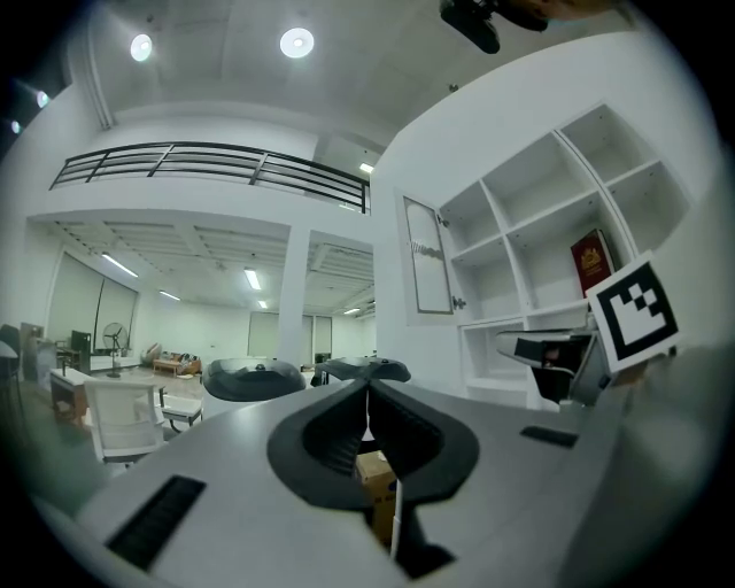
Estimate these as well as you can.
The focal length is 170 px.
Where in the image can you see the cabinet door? <428, 254>
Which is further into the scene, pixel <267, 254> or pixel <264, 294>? pixel <264, 294>
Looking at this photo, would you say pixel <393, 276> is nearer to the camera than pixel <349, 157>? yep
